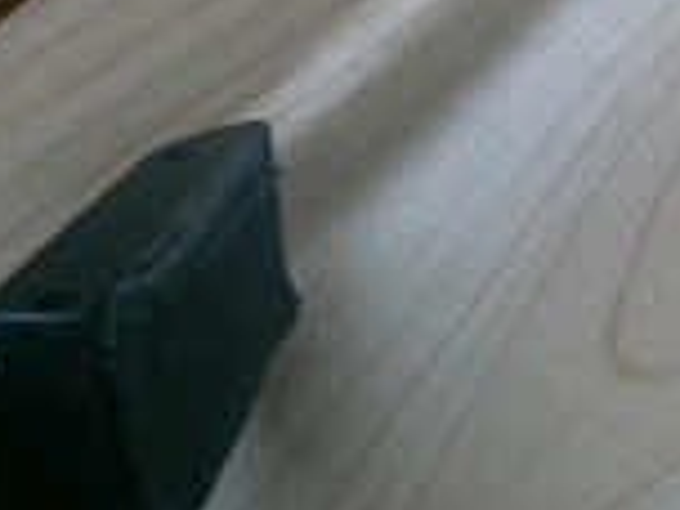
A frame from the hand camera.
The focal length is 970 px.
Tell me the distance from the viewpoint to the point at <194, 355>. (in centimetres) 7.8 centimetres
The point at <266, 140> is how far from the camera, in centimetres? 9.4 centimetres
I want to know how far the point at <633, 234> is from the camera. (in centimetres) 10.4 centimetres
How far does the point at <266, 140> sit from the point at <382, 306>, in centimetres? 2.3 centimetres
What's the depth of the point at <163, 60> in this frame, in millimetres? 122 millimetres
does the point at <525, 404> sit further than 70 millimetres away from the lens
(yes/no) yes
